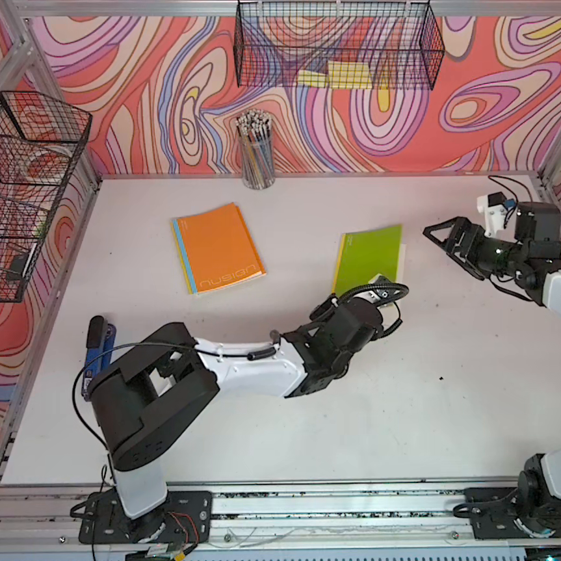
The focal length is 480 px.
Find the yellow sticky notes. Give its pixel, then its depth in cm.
(351, 77), 84.1 cm
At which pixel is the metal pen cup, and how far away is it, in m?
(257, 140), 1.090 m
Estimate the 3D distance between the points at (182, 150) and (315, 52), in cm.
41.9
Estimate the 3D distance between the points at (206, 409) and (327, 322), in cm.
26.2
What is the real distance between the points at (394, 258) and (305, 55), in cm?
46.9
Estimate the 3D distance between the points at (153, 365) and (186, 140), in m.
0.785
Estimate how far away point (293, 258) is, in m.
1.057
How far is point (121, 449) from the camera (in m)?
0.451
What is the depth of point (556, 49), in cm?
100.3
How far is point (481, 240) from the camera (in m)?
0.819
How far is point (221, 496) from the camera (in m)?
0.780
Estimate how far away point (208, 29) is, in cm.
96.7
